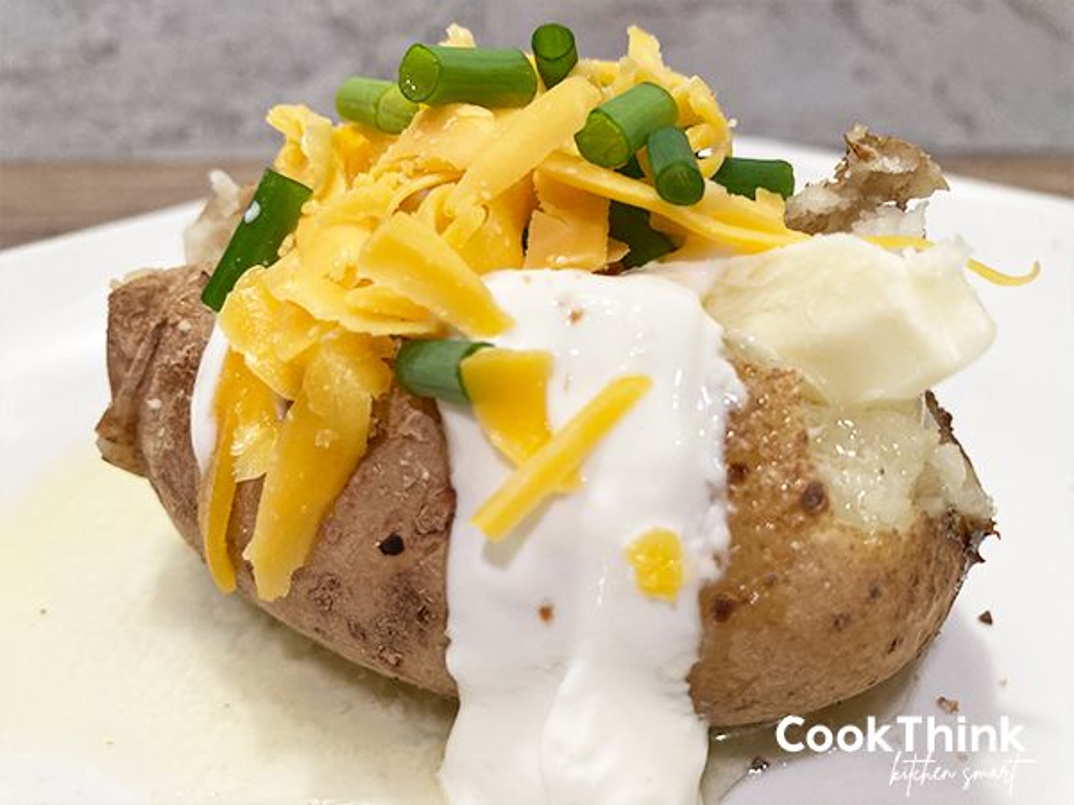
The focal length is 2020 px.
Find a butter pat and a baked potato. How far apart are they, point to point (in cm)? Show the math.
Butter pat: at (852, 313), depth ≈ 24.4 cm
Baked potato: at (400, 530), depth ≈ 25.0 cm
Gap in the image plane ≈ 6.1 cm
Depth gap = 25.0 − 24.4 = 0.6 cm
Straight-line distance = √(gap in the image plane² + depth gap²) = √(6.1² + 0.6²) = 6.1 cm
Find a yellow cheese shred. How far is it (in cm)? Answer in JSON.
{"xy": [312, 457], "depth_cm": 25.0}
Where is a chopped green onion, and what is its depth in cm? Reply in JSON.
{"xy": [258, 233], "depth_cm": 26.9}
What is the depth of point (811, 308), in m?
0.248
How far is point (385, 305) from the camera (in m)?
0.247
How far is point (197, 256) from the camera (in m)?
0.297
